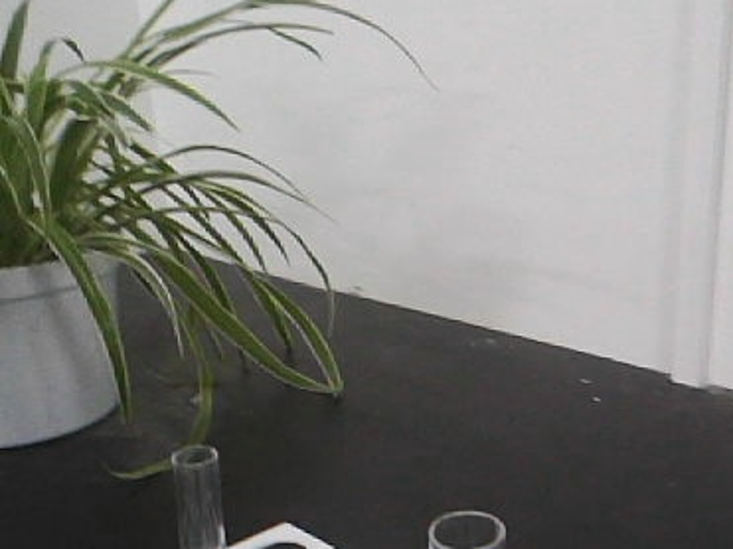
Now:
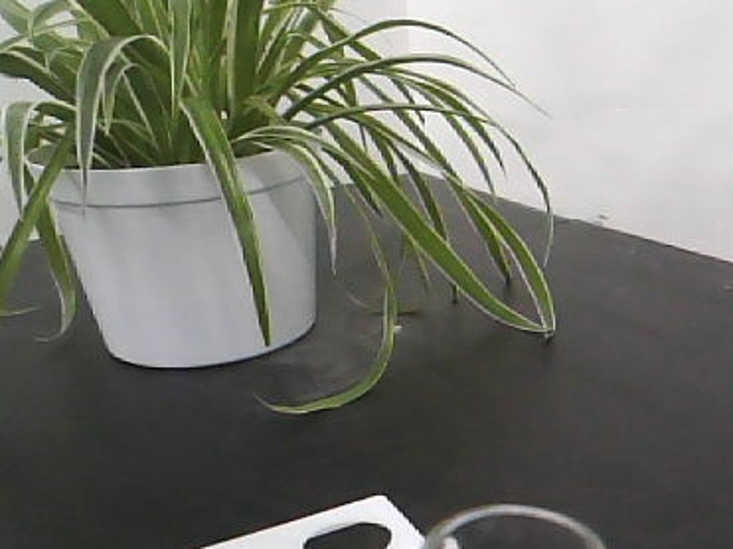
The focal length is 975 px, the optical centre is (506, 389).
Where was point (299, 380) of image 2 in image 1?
[123, 449]
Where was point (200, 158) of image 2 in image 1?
[27, 263]
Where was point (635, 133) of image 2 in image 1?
[382, 219]
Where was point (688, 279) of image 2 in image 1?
[439, 340]
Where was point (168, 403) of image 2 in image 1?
[0, 480]
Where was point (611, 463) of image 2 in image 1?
[409, 492]
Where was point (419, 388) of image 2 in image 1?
[234, 447]
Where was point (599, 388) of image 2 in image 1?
[386, 434]
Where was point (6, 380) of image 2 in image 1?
out of view
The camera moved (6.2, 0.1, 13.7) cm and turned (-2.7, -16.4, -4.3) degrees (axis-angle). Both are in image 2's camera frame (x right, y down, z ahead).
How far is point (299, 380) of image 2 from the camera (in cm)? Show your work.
In image 1: (123, 449)
Lens distortion: small
Without the rotation = (123, 449) rotated by (2.7, 16.4, 4.3) degrees = (419, 383)
Disparity in x = 419 − 299 = 120 px
Pixels from centre = 419 − 506 = -87 px
Depth = (focal length × move right − pixels from centre × move ahead) ÷ disparity = (975 × 6.2 − (-87) × 13.7) ÷ 120 = (6045 − (-1191.9)) ÷ 120 = 7236.9 ÷ 120 = 60.3 cm
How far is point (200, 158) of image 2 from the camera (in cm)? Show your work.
In image 1: (27, 263)
Lens distortion: small
Without the rotation = (27, 263) rotated by (2.7, 16.4, 4.3) degrees = (347, 206)
Disparity in x = 347 − 200 = 147 px
Pixels from centre = 347 − 506 = -159 px
Depth = (focal length × move right − pixels from centre × move ahead) ÷ disparity = (975 × 6.2 − (-159) × 13.7) ÷ 147 = (6045 − (-2178.3)) ÷ 147 = 8223.3 ÷ 147 = 55.9 cm
